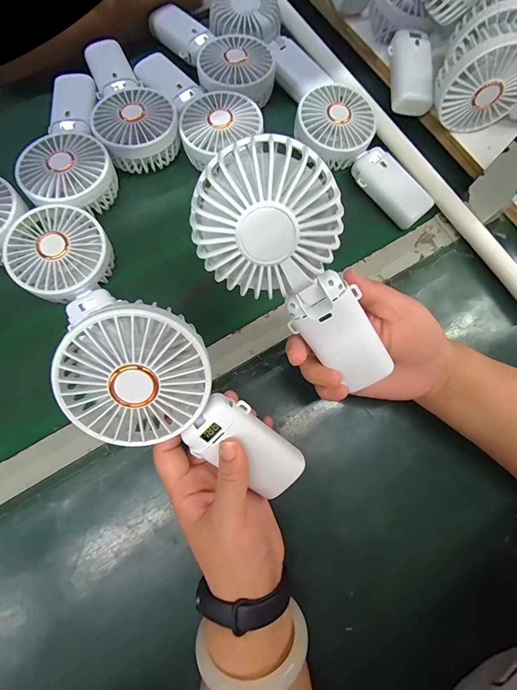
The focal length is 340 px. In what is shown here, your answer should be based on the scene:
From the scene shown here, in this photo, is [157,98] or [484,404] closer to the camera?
[484,404]

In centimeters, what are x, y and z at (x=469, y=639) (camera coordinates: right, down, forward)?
(17.1, 23.9, 27.8)

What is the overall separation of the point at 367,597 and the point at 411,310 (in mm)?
239

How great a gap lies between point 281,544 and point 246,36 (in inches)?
20.70

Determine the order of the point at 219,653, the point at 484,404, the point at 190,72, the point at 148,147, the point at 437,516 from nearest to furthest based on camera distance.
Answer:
1. the point at 219,653
2. the point at 484,404
3. the point at 437,516
4. the point at 148,147
5. the point at 190,72

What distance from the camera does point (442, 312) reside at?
0.35m

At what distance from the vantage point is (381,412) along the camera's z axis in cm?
32.1

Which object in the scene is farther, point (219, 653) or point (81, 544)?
point (81, 544)

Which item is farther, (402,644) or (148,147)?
(148,147)

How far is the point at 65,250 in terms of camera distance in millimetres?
312

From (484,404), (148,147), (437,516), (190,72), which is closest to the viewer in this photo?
(484,404)

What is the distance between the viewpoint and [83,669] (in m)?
0.27

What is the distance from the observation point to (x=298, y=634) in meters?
0.24

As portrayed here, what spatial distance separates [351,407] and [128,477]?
0.21 meters

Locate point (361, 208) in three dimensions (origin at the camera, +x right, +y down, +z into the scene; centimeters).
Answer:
(12.0, -16.0, 40.0)

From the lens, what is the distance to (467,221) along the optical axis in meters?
0.36

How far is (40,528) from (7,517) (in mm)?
27

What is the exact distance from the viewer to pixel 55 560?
27.4cm

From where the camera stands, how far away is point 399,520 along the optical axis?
0.995 ft

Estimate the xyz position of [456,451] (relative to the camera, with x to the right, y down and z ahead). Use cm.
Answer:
(18.6, 9.9, 32.1)

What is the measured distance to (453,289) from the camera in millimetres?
357

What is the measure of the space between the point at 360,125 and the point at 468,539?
1.381 feet

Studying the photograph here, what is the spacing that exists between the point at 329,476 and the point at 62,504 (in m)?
0.23
